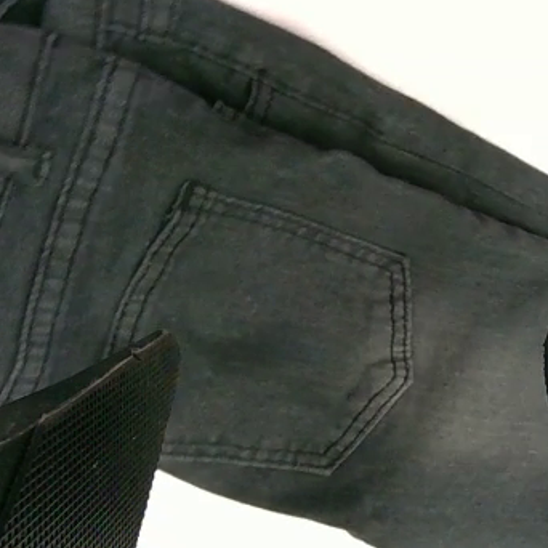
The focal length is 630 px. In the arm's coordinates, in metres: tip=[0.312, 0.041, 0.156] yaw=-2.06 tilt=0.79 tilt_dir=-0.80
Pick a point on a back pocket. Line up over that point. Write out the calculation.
Back pocket: at (274, 334)
Going straight down, the gripper lands at: (268, 270)
Offset right in the image ≈ 0.003 m
Offset up in the image ≈ -0.029 m
Image right, in the arm's axes = (cos(yaw), sin(yaw)) = (cos(-2.06), sin(-2.06)) = (-0.470, -0.883)
Image up, in the arm's axes = (-sin(yaw), cos(yaw)) = (0.883, -0.470)
Move = offset right × image right + offset up × image up = 0.003 × (-0.470, -0.883) + (-0.029) × (0.883, -0.470) = (-0.027, 0.011) m
Goal = tip + move = (0.312, 0.041) + (-0.027, 0.011) = (0.285, 0.052) m
Distance to move = √((-0.027)² + 0.011²) = 0.029 m
Lined up before moving (within 0.02 m)? 0.029 ≥ 0.02, so no
